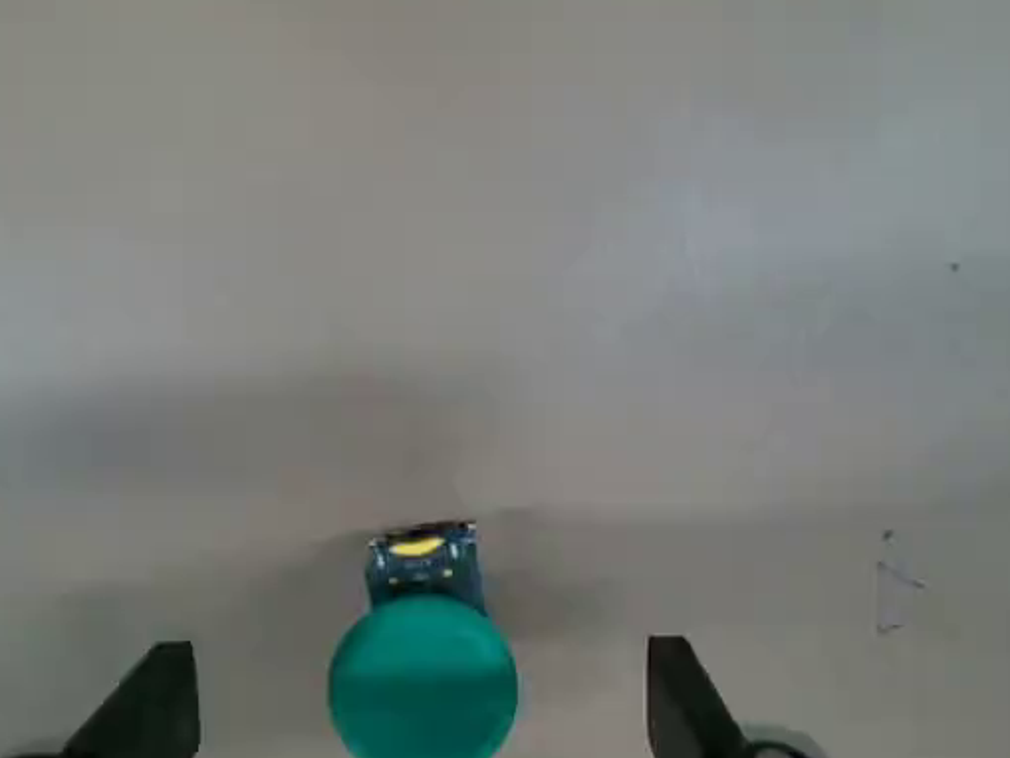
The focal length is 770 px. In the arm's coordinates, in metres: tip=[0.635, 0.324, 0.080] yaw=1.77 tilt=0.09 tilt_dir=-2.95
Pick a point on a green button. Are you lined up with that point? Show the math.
Green button: pixel (423, 681)
Where the gripper would land: (429, 639)
Offset right in the picture ≈ -0.002 m
Offset up in the picture ≈ -0.008 m
Picture right, in the arm's axes = (cos(yaw), sin(yaw)) = (cos(1.77), sin(1.77)) = (-0.198, 0.980)
Picture up, in the arm's axes = (-sin(yaw), cos(yaw)) = (-0.980, -0.198)
Move = offset right × picture right + offset up × picture up = -0.002 × (-0.198, 0.980) + (-0.008) × (-0.980, -0.198) = (0.008, 0.000) m
Goal = tip + move = (0.635, 0.324) + (0.008, 0.000) = (0.643, 0.324) m
Length of the move = √(0.008² + 0.000²) = 0.008 m
Lined up (within 0.02 m)? 0.008 < 0.02, so yes
